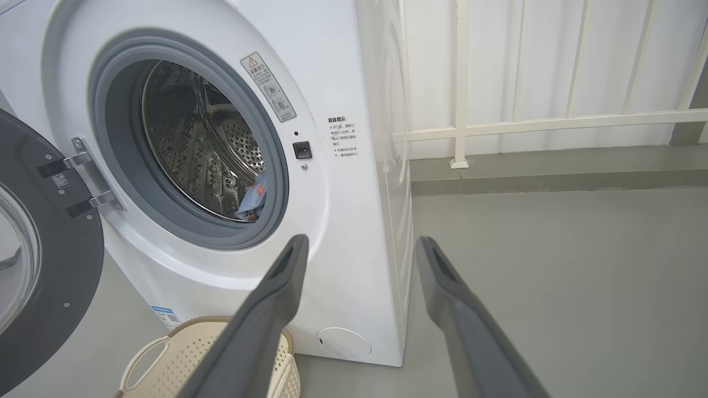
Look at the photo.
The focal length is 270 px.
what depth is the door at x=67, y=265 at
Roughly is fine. Approximately 41 centimeters
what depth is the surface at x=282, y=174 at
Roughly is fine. Approximately 37 centimeters
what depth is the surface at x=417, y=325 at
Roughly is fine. Approximately 59 centimeters
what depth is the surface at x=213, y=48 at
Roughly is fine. Approximately 30 centimeters
